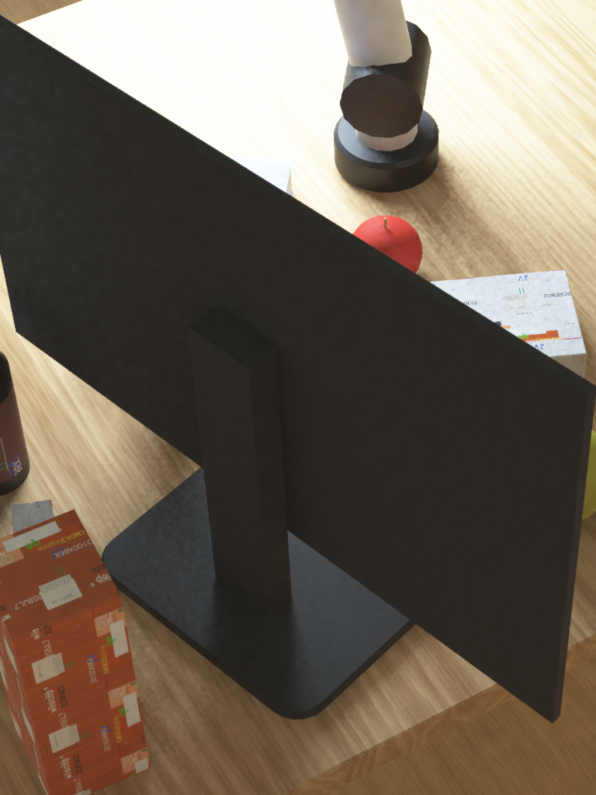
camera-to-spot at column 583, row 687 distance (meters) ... 2.30
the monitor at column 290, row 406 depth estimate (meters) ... 1.35
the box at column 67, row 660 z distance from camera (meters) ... 1.30
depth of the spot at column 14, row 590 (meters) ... 1.29
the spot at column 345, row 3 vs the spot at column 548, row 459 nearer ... spot at column 548, row 459
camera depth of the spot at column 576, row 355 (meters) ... 1.63
